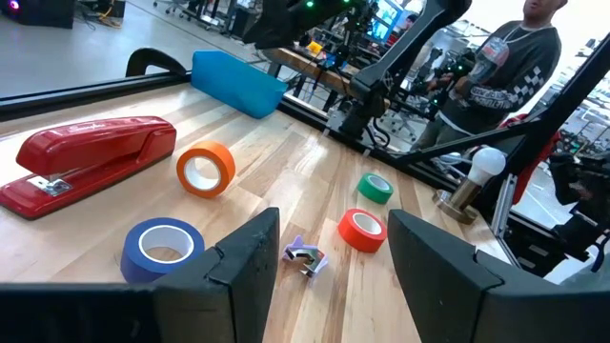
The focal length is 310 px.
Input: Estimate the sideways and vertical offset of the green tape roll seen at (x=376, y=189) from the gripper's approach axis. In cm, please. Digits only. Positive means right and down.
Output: (10.9, 15.4)
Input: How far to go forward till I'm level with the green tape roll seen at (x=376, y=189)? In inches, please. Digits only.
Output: 15.9
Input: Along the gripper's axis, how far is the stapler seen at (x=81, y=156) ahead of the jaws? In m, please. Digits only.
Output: 0.161
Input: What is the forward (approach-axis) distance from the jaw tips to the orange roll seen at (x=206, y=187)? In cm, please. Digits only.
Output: 23.8
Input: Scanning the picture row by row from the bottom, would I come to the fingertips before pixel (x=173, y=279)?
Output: no
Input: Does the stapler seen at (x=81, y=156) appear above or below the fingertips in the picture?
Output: above
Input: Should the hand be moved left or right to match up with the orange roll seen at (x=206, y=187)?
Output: left
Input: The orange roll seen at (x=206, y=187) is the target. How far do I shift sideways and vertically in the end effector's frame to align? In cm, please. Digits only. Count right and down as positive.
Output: (-12.9, 8.2)
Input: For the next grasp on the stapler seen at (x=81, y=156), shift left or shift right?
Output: left
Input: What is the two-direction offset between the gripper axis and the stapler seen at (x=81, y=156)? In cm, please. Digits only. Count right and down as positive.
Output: (-21.0, 2.2)
